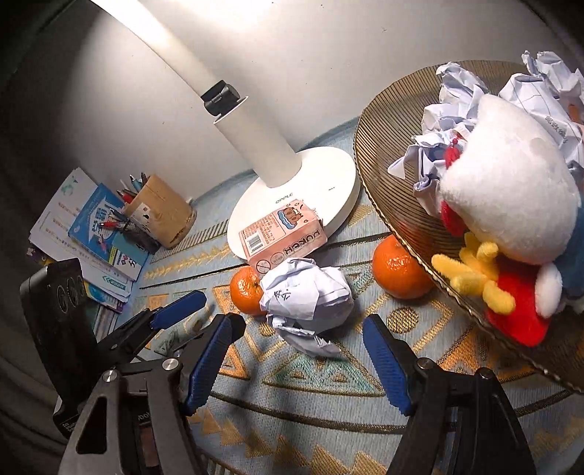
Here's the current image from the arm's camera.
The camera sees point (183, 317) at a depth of 7 in.
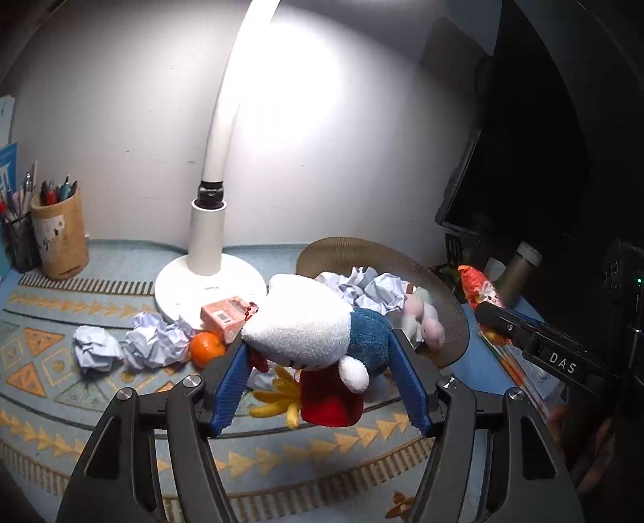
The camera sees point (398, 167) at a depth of 16 in.
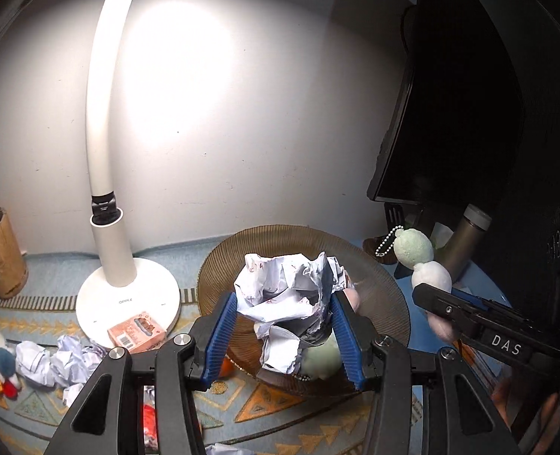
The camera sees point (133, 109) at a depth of 9 in.
